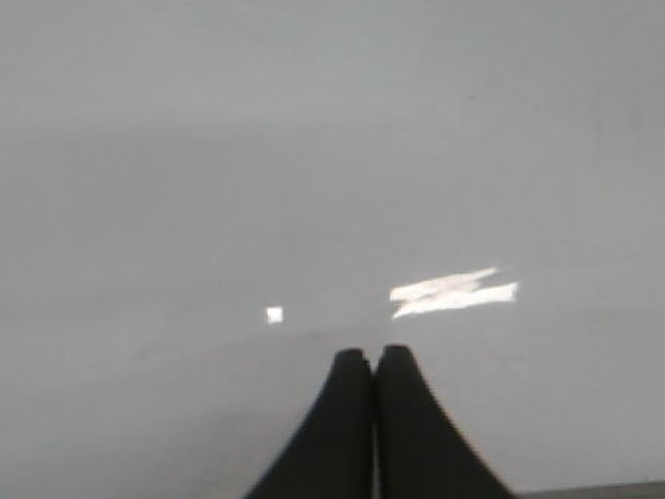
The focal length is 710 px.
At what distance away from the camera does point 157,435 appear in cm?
15.0

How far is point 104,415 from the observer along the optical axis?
151 mm

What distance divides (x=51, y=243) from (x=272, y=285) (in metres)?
0.046

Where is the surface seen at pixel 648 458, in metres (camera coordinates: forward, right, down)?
(0.148, 0.065, 0.043)

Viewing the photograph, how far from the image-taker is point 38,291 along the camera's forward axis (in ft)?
0.494

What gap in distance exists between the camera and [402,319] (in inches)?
5.87

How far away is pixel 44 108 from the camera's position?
15.0 centimetres

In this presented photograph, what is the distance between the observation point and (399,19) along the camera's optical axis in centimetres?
14.8

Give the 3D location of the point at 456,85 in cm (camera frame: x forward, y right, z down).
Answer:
(14.8, 2.6, -3.5)

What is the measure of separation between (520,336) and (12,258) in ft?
0.347

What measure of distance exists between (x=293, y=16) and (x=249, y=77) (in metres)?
0.016

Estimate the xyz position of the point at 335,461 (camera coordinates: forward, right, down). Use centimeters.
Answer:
(8.2, 0.0, 2.4)

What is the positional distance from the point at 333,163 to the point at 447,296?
0.037m

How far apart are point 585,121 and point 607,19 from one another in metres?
0.022

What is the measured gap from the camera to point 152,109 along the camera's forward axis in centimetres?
14.9

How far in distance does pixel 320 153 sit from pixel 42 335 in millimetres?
67

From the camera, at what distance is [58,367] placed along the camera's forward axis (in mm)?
151

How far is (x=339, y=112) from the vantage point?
0.148 meters
